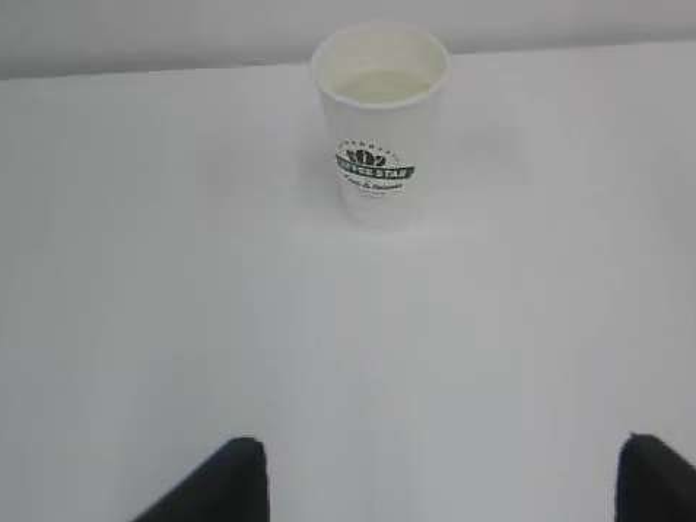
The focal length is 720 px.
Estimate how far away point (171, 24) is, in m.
0.62
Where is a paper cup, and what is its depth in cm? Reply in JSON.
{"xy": [378, 73], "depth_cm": 47.5}
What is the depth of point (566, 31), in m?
0.68
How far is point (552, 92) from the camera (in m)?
0.61
